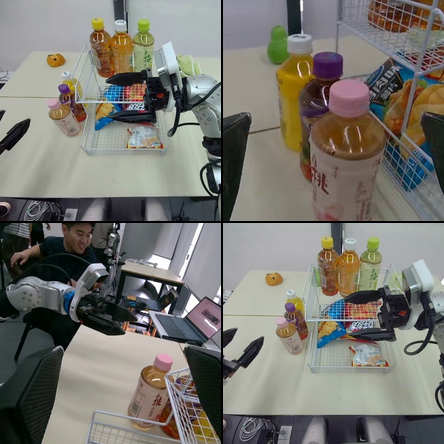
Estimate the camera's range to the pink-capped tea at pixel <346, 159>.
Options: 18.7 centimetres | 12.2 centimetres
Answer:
18.7 centimetres
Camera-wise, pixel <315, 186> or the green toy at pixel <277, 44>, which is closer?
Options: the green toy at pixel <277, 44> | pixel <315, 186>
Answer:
pixel <315, 186>
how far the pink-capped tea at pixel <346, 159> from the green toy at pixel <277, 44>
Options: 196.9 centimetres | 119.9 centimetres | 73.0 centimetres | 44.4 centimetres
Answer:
44.4 centimetres
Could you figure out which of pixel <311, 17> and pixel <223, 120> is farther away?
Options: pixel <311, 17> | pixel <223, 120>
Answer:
pixel <311, 17>
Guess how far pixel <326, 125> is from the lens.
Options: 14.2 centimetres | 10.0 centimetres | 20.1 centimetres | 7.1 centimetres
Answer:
20.1 centimetres
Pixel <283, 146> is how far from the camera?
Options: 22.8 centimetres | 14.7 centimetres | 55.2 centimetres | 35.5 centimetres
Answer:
35.5 centimetres
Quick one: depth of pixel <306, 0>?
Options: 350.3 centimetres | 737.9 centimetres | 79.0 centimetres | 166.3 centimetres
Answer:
79.0 centimetres
